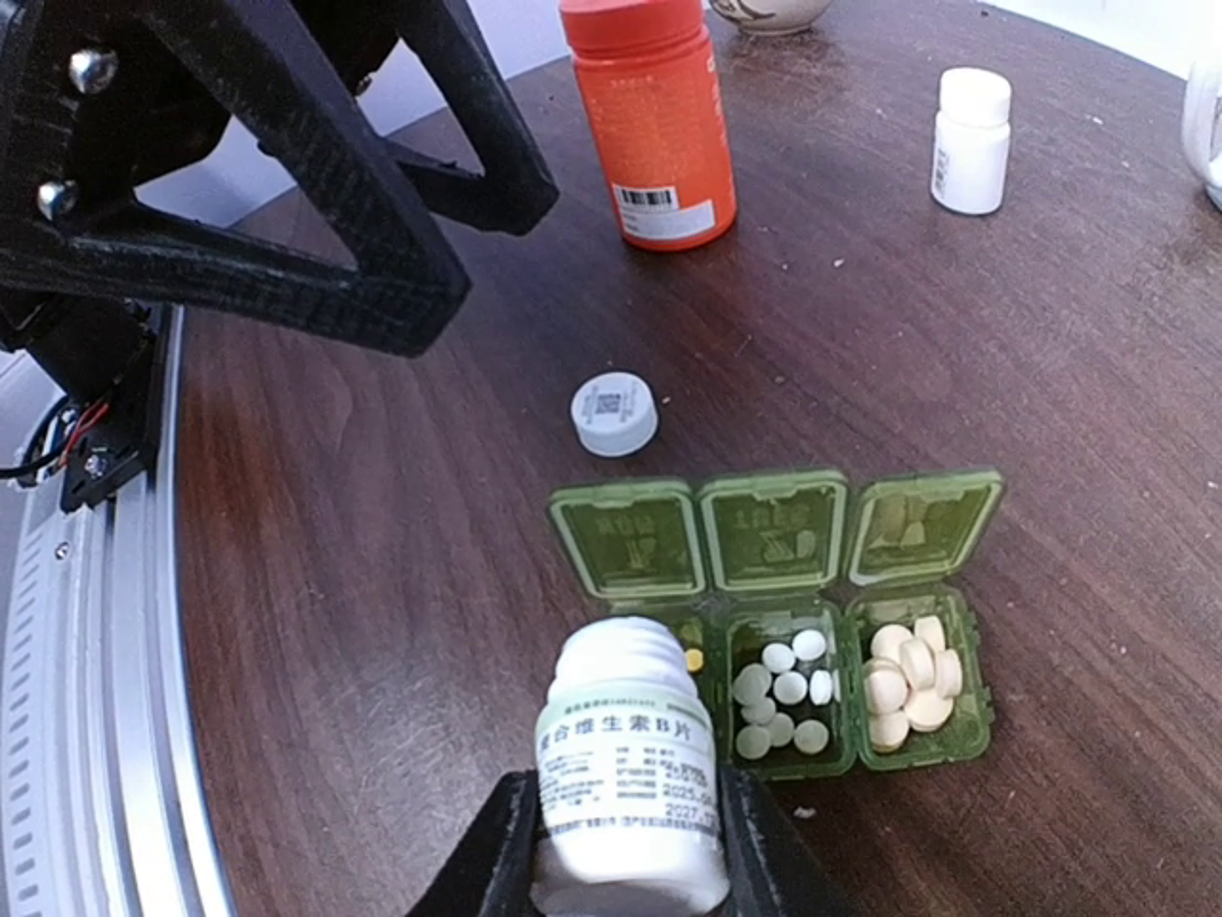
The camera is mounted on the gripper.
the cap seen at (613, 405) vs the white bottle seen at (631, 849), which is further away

The cap.

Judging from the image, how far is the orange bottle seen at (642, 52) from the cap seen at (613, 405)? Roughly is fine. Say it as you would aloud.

Twelve centimetres.

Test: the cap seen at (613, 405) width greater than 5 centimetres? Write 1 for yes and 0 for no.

0

